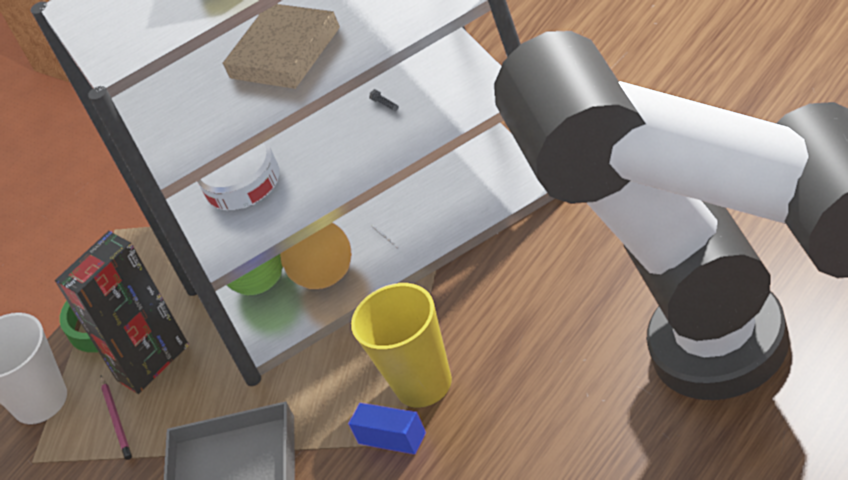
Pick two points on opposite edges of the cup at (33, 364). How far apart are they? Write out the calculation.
Actual size ~ 11.8 cm
Edge pixels: (33, 317), (33, 423)
Size in pixels = 423 - 317 = 106 px
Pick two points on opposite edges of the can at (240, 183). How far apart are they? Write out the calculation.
Actual size ~ 8.2 cm
Edge pixels: (209, 202), (276, 163)
Size in pixels = sqrt((276 - 209)**2 + (202 - 163)**2) = 78 px
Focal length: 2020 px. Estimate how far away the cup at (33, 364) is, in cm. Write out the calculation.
Depth = focal length * actual size / size in pixels = 2020 * 11.8 / 106 = 224.9 cm
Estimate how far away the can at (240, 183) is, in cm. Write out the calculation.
Depth = focal length * actual size / size in pixels = 2020 * 8.2 / 78 = 212.4 cm
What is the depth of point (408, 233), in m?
2.228
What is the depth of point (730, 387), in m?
1.945
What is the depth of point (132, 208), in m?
3.839
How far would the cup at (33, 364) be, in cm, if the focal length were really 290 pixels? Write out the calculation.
Depth = focal length * actual size / size in pixels = 290 * 11.8 / 106 = 32.3 cm
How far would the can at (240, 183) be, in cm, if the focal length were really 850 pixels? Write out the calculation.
Depth = focal length * actual size / size in pixels = 850 * 8.2 / 78 = 89.4 cm
